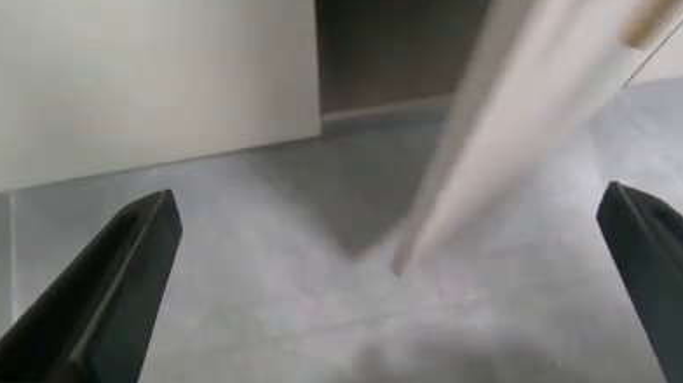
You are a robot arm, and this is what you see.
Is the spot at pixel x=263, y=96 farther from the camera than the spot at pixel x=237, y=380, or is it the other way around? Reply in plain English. It's the spot at pixel x=237, y=380.
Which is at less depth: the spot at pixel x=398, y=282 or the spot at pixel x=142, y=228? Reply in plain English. The spot at pixel x=142, y=228 sits closer.
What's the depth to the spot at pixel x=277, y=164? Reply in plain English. That's 29.7 in.
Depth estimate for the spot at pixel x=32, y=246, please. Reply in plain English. Roughly 28.3 in.
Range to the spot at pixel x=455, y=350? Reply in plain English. It's 28.0 in away.
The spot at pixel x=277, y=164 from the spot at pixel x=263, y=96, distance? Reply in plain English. Around 7.1 in, point to point.
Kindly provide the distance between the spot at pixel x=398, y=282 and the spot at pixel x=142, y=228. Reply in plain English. Approximately 24.7 in.
